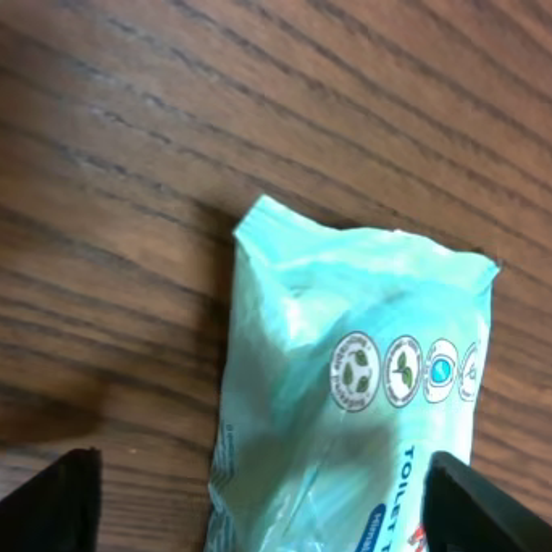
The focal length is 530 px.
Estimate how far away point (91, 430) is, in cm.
10.7
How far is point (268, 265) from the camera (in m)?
0.104
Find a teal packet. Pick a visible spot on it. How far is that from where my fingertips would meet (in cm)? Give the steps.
Where the fingertips would meet: at (258, 480), depth ≈ 9.5 cm
Teal packet: at (359, 325), depth ≈ 10.5 cm
Ahead = object depth - fingertip depth = 10.5 - 9.5 = 1.0 cm
Right of the fingertips ≈ 2.0 cm
Down from the fingertips ≈ -2.7 cm
Distance = √(ahead² + right² + down²) = √(1.0² + 2.0² + (-2.7)²) = 3.5 cm
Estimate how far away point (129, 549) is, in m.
0.120
